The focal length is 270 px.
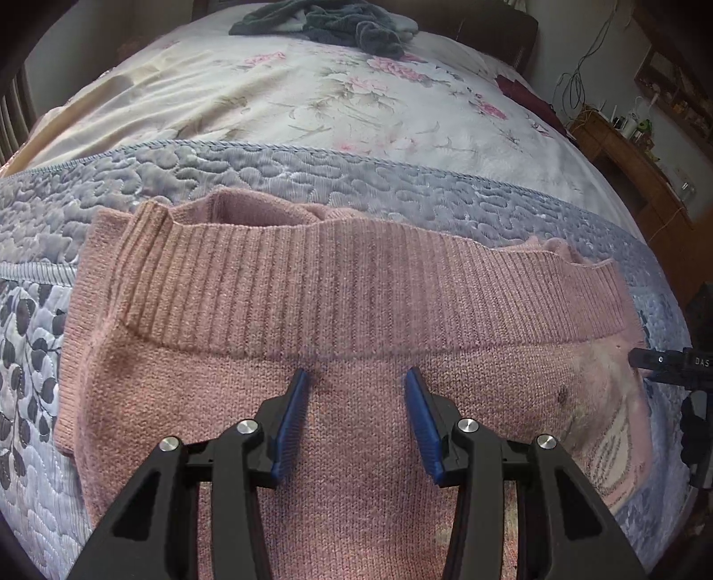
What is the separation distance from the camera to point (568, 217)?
0.30 m

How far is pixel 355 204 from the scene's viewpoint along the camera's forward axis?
22.5 centimetres

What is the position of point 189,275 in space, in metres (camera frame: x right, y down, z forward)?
(-0.090, -0.015, 0.128)

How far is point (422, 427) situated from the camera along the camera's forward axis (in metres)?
0.09

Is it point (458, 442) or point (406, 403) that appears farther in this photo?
point (406, 403)

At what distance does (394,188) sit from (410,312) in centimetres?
16.1

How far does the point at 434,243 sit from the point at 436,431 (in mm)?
114

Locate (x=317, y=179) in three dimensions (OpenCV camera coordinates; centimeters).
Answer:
(-3.4, -11.0, 22.3)

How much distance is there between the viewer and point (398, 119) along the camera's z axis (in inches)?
12.97

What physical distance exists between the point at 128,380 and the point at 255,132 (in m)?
0.26

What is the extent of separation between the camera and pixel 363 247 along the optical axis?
0.15 m

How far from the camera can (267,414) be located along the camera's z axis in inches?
3.41

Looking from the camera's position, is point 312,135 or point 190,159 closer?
point 190,159

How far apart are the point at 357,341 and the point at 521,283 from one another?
12.0cm

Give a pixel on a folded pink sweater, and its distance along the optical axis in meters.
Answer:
[313,313], 0.131 meters

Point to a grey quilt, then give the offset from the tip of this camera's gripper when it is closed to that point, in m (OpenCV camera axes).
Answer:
(402, 188), offset (0.046, -0.149, 0.123)

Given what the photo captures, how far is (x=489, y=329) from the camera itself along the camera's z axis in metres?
0.14

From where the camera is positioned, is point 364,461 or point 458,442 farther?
point 364,461

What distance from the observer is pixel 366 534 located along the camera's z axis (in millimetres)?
97
